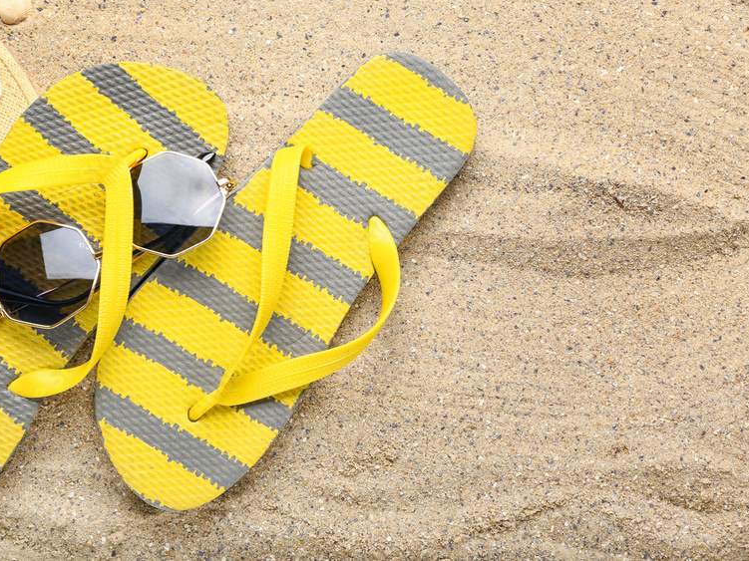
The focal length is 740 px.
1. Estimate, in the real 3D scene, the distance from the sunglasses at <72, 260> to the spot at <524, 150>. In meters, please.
Roughly 0.244 metres.
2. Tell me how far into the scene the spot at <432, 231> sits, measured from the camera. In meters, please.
Roughly 0.402 metres.
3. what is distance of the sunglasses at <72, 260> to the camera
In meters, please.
Roughly 0.367 metres.
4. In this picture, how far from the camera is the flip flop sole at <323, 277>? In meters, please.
Roughly 0.390 metres.
